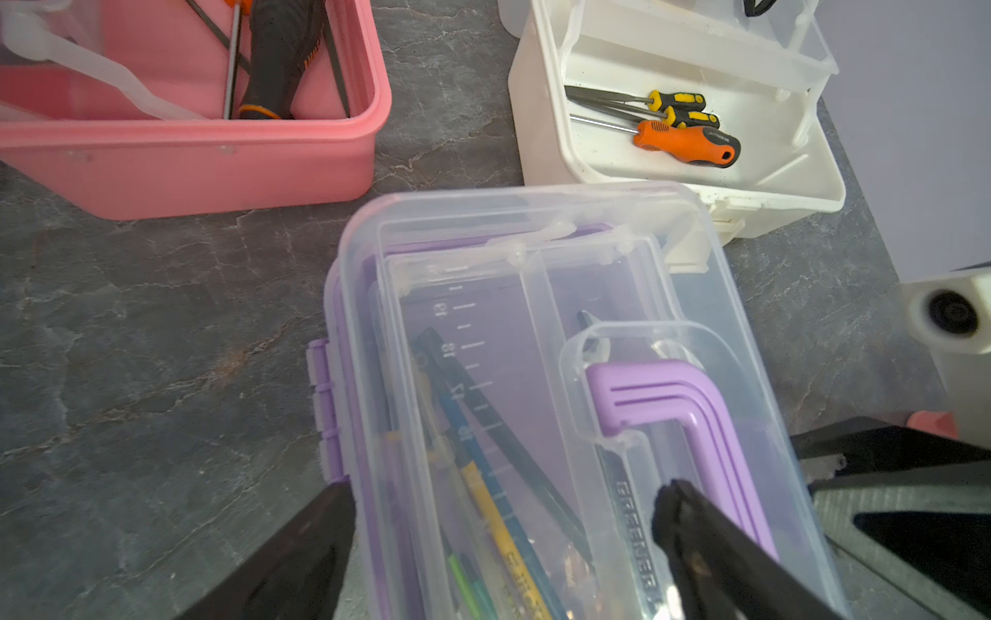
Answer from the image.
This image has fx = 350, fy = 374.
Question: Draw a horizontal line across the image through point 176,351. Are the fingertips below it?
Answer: yes

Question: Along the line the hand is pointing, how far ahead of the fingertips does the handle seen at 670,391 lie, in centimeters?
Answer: 2.8 centimeters

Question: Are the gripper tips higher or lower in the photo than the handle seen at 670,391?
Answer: lower

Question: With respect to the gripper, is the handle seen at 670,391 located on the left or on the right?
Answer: right

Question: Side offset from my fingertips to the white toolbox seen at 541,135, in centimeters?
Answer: 2.8 centimeters to the right

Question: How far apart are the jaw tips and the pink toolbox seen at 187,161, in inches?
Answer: 7.0 inches

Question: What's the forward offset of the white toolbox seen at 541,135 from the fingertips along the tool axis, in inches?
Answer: 7.4 inches

